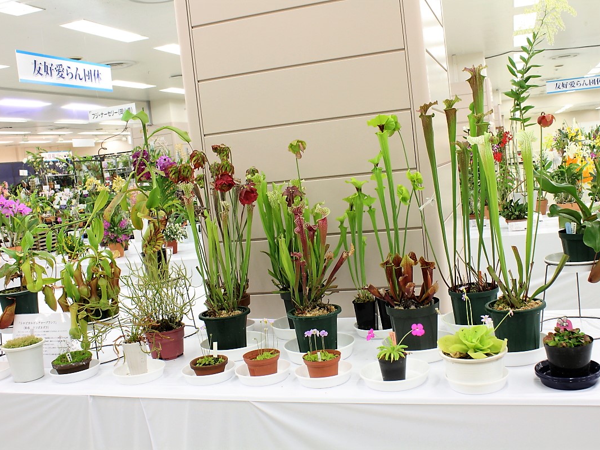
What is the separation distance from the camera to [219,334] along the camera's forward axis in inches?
63.6

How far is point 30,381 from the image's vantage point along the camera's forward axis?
1.55 metres

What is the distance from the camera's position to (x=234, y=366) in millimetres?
1484

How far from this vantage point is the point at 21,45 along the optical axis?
6519mm

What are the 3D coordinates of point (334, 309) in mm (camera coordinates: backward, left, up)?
(-1561, -102, -251)

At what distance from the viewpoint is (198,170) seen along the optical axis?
200cm

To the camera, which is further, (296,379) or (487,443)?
(296,379)

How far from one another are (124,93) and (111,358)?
32.8 feet

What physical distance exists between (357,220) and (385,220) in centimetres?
9

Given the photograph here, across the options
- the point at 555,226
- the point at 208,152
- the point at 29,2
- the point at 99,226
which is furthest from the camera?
the point at 29,2

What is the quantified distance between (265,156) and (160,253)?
0.51 meters

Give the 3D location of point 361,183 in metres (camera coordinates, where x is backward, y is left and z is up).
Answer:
(-1.57, -0.18, 0.12)

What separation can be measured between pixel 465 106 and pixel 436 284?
336 inches

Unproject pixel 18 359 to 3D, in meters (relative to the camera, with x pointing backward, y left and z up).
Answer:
(-1.53, 0.81, -0.39)

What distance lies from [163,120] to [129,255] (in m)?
8.61

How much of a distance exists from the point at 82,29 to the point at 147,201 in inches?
214

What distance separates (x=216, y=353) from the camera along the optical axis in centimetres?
148

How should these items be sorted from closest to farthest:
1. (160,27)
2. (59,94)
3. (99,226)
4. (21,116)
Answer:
(99,226) → (160,27) → (59,94) → (21,116)

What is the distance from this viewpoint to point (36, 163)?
5.62 metres

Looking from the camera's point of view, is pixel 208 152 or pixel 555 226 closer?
pixel 208 152

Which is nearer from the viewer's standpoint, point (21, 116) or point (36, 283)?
point (36, 283)

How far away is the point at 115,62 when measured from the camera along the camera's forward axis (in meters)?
7.96

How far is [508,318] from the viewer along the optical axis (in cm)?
129
